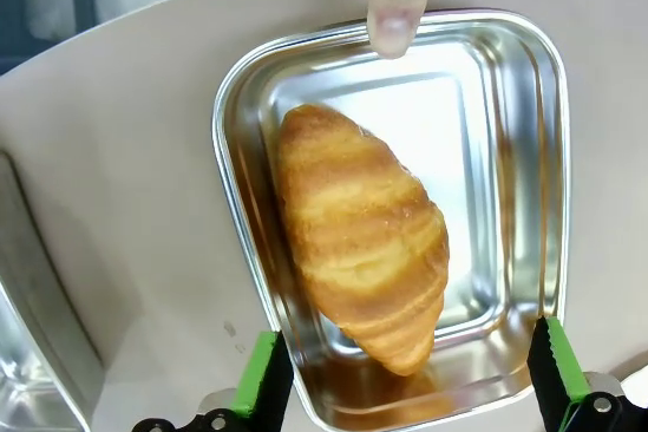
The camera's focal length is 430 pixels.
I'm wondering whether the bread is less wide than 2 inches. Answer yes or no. No
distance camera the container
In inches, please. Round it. 7 inches
